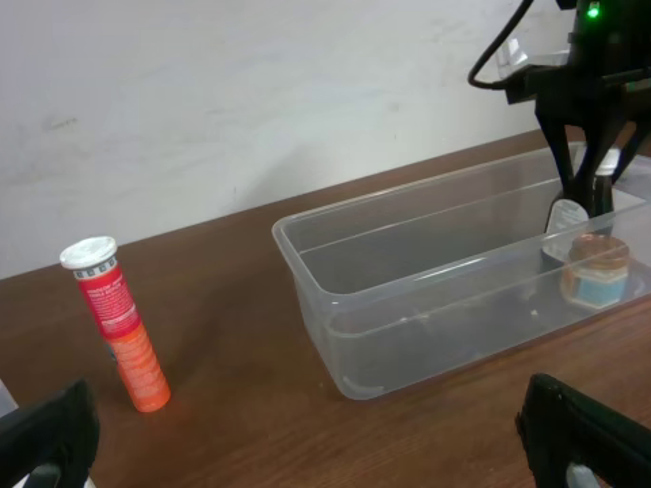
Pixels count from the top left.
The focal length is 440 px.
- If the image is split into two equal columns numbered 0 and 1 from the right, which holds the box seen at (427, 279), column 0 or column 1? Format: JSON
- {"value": "column 0"}
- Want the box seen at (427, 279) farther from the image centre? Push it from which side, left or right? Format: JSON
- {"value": "left"}
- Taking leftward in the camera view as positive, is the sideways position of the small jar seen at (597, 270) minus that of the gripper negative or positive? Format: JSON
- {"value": "negative"}
